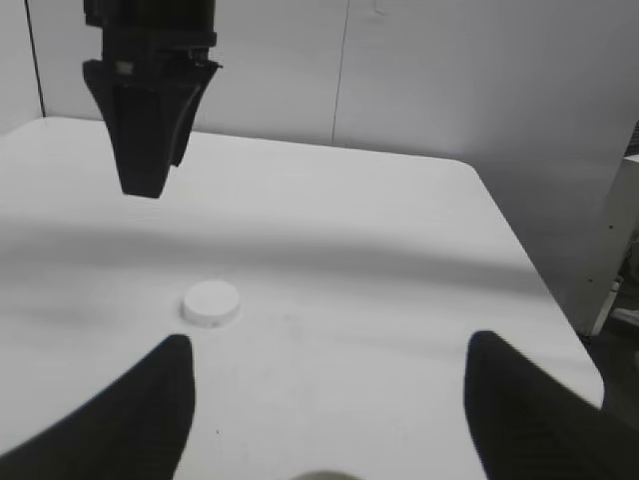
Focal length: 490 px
Q1. Is distance camera to the spot at pixel (478, 57) smaller than 340 mm? Write 1 for yes and 0 for no.
A1. 0

Q2. What depth does the camera see the spot at pixel (131, 73) at?
A2. 248 mm

Q3. Which sits closer to the camera, the spot at pixel (296, 258) or the spot at pixel (398, 19), in this frame?
A3. the spot at pixel (296, 258)

